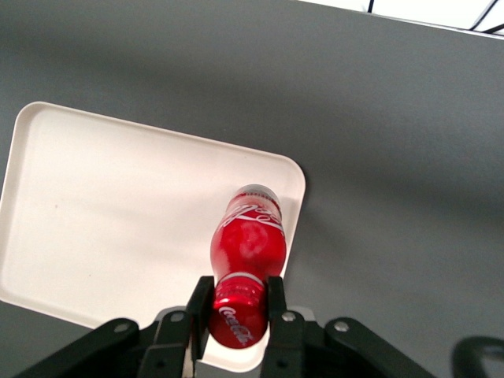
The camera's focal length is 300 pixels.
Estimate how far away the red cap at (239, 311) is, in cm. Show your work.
Physical size ≈ 3.2 cm
Edge pixels: (233, 347), (247, 274)
Size in the image = sqrt((247 - 233)^2 + (347 - 274)^2) = 74 px
Distance = focal length * physical size / size in the image = 300 * 3.2 / 74 = 13.0 cm
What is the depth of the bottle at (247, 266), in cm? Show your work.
Physical size ≈ 4.2 cm
Edge pixels: (211, 265), (281, 267)
Size in the image = sqrt((281 - 211)^2 + (267 - 265)^2) = 70 px
Distance = focal length * physical size / size in the image = 300 * 4.2 / 70 = 18.0 cm
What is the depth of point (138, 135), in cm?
38.6
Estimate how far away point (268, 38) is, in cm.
36.7
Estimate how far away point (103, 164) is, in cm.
39.1
